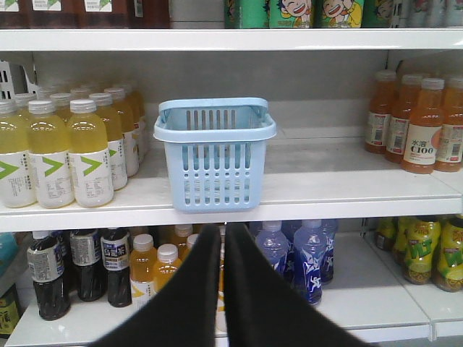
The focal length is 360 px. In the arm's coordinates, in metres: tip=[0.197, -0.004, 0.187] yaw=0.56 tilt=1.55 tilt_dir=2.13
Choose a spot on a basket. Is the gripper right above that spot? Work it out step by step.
Basket: at (214, 137)
Where the gripper would land: (221, 316)
Error right in the image ~ -0.002 m
Error up in the image ~ 0.411 m
Image right, in the arm's axes = (cos(yaw), sin(yaw)) = (cos(0.56), sin(0.56)) = (0.847, 0.531)
Image up, in the arm's axes = (-sin(yaw), cos(yaw)) = (-0.531, 0.847)
Move = error right * image right + error up * image up = -0.002 * (0.847, 0.531) + 0.411 * (-0.531, 0.847) = (-0.220, 0.347) m
Goal = tip + move = (0.197, -0.004) + (-0.220, 0.347) = (-0.023, 0.343) m
Length of the move = sqrt((-0.220)**2 + 0.347**2) = 0.411 m
Lined up (within 0.02 m)? 0.411 >= 0.02, so no
